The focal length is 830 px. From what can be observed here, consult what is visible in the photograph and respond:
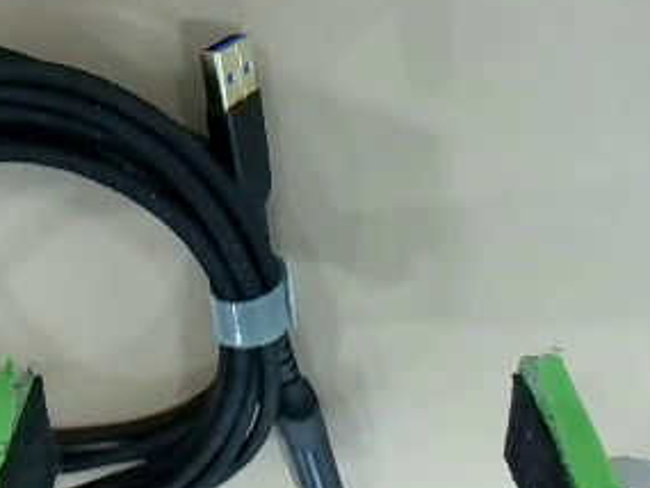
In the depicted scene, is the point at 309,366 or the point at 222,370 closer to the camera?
the point at 222,370

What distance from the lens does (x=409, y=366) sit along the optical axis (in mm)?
198

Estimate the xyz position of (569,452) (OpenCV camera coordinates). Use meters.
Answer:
(0.035, 0.031, 0.114)

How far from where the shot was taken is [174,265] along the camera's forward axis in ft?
0.60

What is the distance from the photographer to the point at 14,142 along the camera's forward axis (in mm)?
147

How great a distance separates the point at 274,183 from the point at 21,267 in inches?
2.44

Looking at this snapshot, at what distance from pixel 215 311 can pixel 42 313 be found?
4.9 cm

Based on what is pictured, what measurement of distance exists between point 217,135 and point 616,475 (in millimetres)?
97

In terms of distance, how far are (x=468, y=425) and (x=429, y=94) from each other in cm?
8.8

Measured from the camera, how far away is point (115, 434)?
0.20m

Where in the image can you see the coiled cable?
(44,293)

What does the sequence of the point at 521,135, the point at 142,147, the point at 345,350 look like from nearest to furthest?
the point at 142,147, the point at 521,135, the point at 345,350

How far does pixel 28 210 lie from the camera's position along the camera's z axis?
17.5cm

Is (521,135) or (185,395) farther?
(185,395)

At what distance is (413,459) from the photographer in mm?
212

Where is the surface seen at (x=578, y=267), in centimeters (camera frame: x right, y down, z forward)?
(5.9, 0.6, 18.8)

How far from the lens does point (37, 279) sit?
183 mm

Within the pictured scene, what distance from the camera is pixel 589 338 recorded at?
0.20 metres
